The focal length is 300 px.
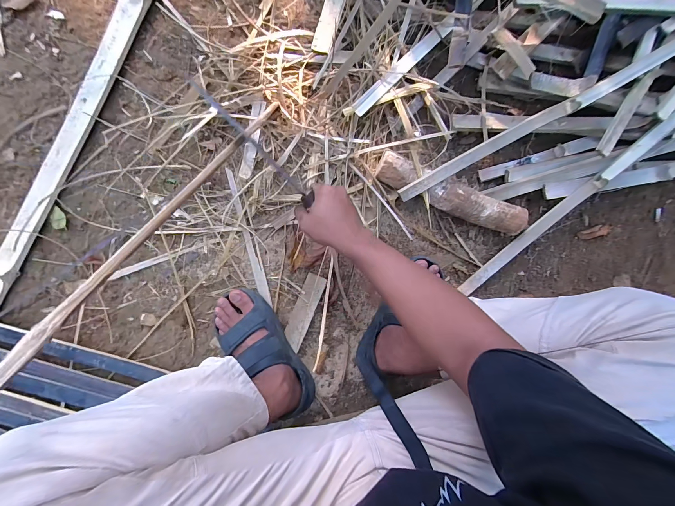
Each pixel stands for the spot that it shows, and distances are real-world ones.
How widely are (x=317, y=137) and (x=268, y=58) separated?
6.74 inches

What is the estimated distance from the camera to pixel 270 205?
60.4cm

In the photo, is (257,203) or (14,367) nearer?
(14,367)

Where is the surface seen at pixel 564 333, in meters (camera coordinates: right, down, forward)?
(0.269, 0.096, 0.361)

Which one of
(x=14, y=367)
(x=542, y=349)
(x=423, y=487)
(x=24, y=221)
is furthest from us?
(x=24, y=221)

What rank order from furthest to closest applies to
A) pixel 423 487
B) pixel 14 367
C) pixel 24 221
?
pixel 24 221, pixel 423 487, pixel 14 367

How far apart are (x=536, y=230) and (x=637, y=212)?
0.299 meters

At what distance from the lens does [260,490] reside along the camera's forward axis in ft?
1.063

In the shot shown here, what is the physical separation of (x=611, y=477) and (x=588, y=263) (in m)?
0.691

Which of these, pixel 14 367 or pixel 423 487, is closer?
pixel 14 367

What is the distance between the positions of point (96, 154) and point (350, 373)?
65.8 centimetres

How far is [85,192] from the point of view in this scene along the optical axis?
0.577 metres

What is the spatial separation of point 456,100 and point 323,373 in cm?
61.9

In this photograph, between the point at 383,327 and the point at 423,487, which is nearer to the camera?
the point at 423,487

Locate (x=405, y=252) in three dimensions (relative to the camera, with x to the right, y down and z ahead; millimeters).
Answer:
(146, -2, 652)

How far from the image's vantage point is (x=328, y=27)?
0.511m

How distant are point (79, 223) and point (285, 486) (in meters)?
0.582

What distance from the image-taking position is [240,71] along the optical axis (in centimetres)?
57.6

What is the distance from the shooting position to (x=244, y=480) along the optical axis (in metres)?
0.316

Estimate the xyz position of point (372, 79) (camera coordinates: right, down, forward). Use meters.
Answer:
(0.068, -0.335, 0.588)

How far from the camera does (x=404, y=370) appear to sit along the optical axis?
21.04 inches

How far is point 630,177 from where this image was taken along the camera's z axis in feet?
2.077

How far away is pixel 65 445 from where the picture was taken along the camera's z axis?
0.826 feet
